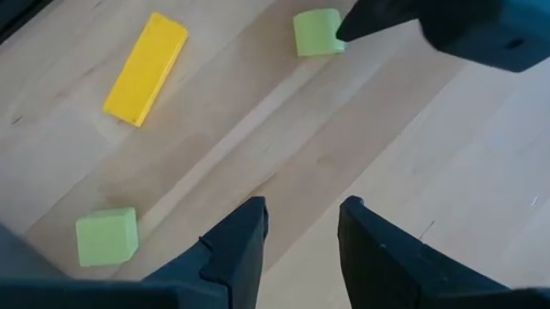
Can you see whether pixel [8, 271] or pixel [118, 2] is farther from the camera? The farther one is pixel [118, 2].
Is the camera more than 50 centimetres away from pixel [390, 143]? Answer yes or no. no
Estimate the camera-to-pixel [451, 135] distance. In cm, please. The depth is 29.4 centimetres.
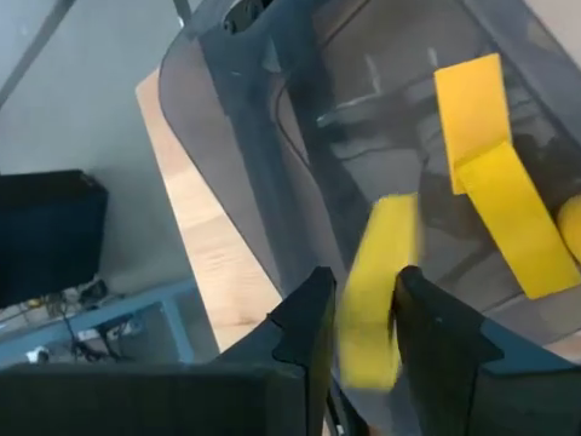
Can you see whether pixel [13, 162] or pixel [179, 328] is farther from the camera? The farther one is pixel [13, 162].
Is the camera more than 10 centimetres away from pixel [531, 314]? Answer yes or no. yes
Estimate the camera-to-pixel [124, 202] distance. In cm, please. The depth is 171.4 centimetres.
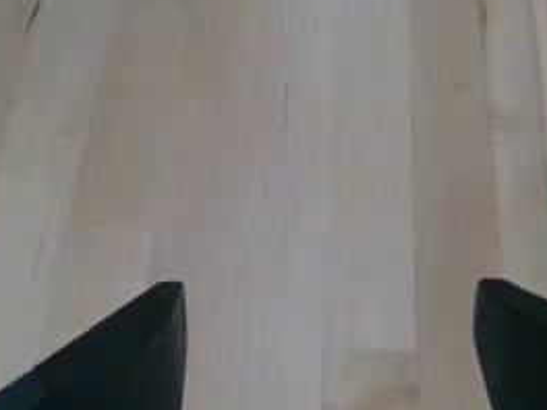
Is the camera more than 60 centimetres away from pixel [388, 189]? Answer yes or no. no
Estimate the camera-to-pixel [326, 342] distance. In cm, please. The depth is 34.4 centimetres.
